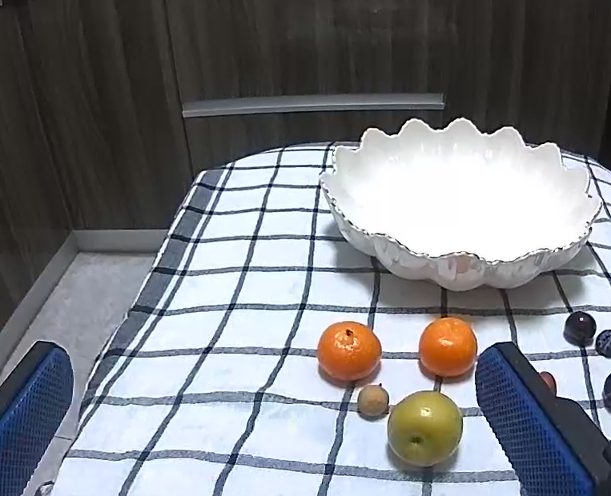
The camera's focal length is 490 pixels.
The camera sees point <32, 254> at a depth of 108.6 centimetres.
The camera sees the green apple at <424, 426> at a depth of 27.2 centimetres.
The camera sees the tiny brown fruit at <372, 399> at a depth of 32.1 centimetres.
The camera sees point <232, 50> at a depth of 98.0 centimetres.
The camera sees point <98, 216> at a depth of 125.2 centimetres.
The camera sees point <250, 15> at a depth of 93.3 centimetres.
